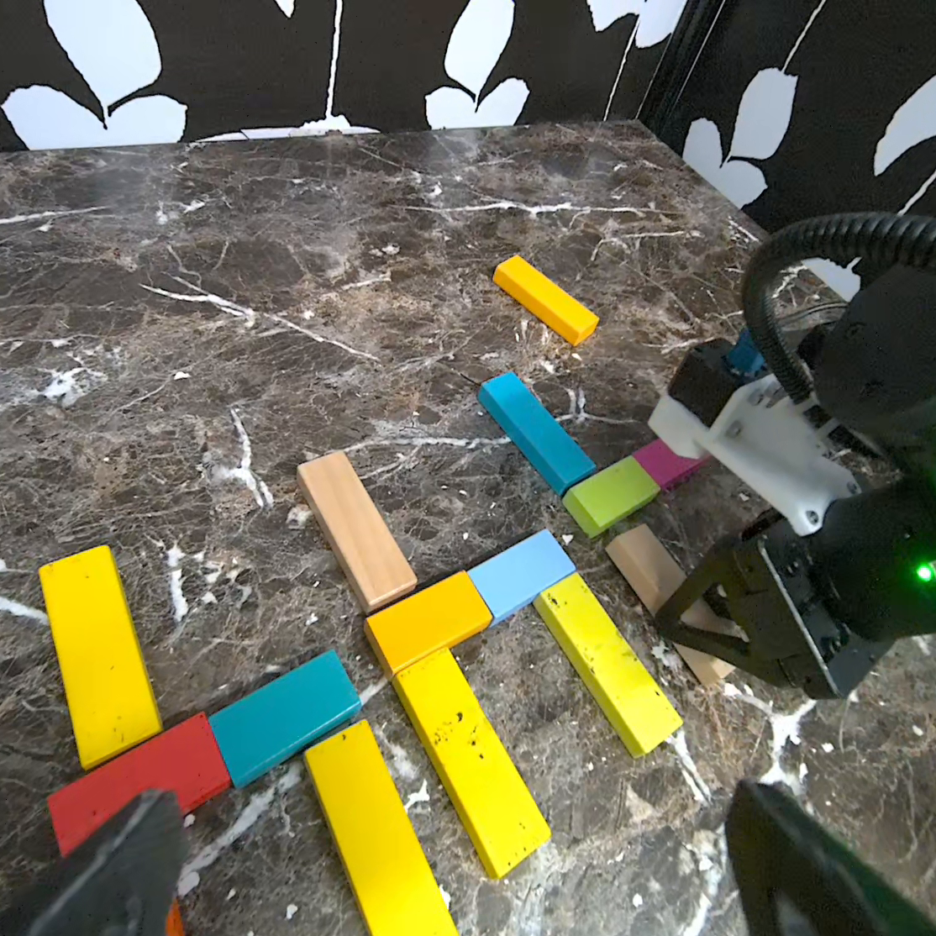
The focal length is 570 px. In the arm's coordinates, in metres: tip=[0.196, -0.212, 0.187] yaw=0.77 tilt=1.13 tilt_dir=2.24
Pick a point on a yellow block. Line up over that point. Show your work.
Yellow block: at (390, 873)
Going straight down, the gripper lands at: (356, 889)
Gap right in the image ≈ 0.013 m
Gap up in the image ≈ 0.005 m
Image right, in the arm's axes = (cos(yaw), sin(yaw)) = (cos(0.77), sin(0.77)) = (0.718, 0.696)
Image up, in the arm's axes = (-sin(yaw), cos(yaw)) = (-0.696, 0.718)
Move = gap right * image right + gap up * image up = 0.013 * (0.718, 0.696) + 0.005 * (-0.696, 0.718) = (0.006, 0.013) m
Target = tip + move = (0.196, -0.212) + (0.006, 0.013) = (0.202, -0.199) m
Distance to move = sqrt(0.006^2 + 0.013^2) = 0.014 m
Lined up to begin with (within 0.02 m)? 0.014 < 0.02, so yes
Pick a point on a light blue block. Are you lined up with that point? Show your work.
Light blue block: at (524, 569)
Going straight down, the gripper lands at: (356, 889)
Gap right in the image ≈ 0.080 m
Gap up in the image ≈ 0.141 m
Image right, in the arm's axes = (cos(yaw), sin(yaw)) = (cos(0.77), sin(0.77)) = (0.718, 0.696)
Image up, in the arm's axes = (-sin(yaw), cos(yaw)) = (-0.696, 0.718)
Move = gap right * image right + gap up * image up = 0.080 * (0.718, 0.696) + 0.141 * (-0.696, 0.718) = (-0.041, 0.157) m
Target = tip + move = (0.196, -0.212) + (-0.041, 0.157) = (0.155, -0.055) m
Distance to move = sqrt((-0.041)^2 + 0.157^2) = 0.162 m
Lined up (within 0.02 m)? 0.162 >= 0.02, so no
